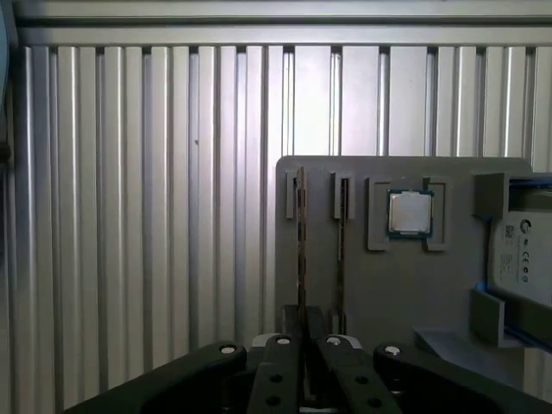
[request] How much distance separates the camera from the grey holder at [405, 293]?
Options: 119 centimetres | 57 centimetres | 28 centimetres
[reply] 28 centimetres
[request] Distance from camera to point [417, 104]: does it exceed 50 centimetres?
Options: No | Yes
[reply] No
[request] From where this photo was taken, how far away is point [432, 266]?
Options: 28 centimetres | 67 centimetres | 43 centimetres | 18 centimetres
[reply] 28 centimetres
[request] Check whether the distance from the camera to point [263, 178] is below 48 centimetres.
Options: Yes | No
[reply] Yes
